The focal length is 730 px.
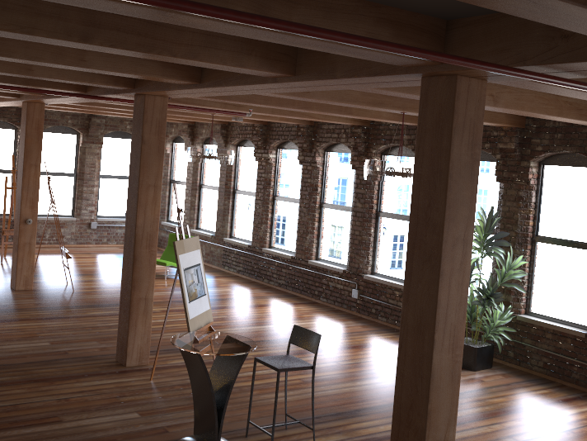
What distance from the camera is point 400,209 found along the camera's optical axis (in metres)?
11.8

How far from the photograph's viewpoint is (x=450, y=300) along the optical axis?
15.4 feet

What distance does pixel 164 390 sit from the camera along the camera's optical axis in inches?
299

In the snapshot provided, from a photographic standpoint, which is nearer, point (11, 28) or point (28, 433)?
point (11, 28)

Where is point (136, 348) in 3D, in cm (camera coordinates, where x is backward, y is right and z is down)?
(-830, -179, 145)

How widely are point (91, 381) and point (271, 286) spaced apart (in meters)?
6.77

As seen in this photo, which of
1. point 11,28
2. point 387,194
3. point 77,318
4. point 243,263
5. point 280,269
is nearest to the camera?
point 11,28

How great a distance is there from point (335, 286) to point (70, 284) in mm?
4618

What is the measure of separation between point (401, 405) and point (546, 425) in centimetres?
352

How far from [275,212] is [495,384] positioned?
21.1 ft

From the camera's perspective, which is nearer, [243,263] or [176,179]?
[243,263]

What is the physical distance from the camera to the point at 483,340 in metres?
9.57

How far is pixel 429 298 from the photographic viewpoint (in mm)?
4665

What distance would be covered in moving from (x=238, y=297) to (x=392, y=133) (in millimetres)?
3905

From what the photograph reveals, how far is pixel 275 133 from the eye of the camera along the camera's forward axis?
1411 centimetres

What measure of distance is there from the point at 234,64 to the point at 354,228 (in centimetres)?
735

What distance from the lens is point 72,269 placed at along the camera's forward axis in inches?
556

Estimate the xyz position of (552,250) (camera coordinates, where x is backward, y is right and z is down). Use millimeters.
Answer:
(-9621, 3306, 377)

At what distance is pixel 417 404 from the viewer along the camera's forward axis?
474 centimetres

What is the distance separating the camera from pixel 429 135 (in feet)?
15.3

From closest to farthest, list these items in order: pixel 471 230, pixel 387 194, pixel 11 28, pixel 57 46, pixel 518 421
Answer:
pixel 11 28, pixel 471 230, pixel 57 46, pixel 518 421, pixel 387 194

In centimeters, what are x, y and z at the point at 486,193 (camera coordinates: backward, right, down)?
(-1046, 271, -38)

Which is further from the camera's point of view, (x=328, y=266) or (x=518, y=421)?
(x=328, y=266)
